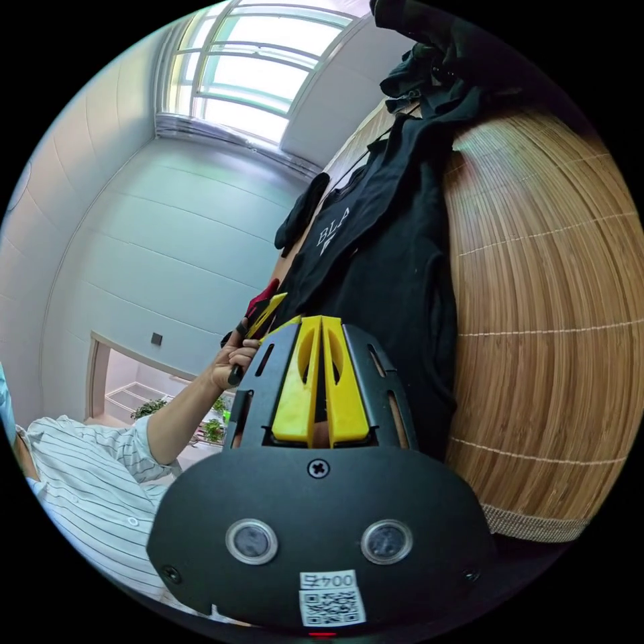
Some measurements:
[request] What's the depth of point <210, 221> in this frame (cm)?
[reply] 181.6
[request] Hey, which is nearer the camera, point <157, 292> or point <433, 290>?
[reply] point <433, 290>
[request] Let me know the depth of point <298, 408>. (in cm)
[reply] 6.8
[request] Is the separation between point <447, 347> and the camera under 26 centimeters?
[reply] Yes.
[request] Length of the straight line joining point <447, 347> and point <392, 348> (cm)?
[reply] 5.5
